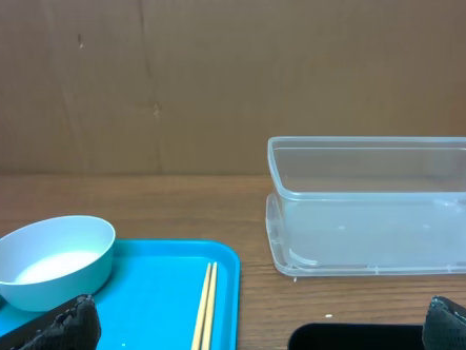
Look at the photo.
> How much approach distance remains between the fingertips and the bowl located at x=47, y=261, in cm?
24 cm
> Say whether the arm needs to shift left or right to align with the bowl located at x=47, y=261.
Left
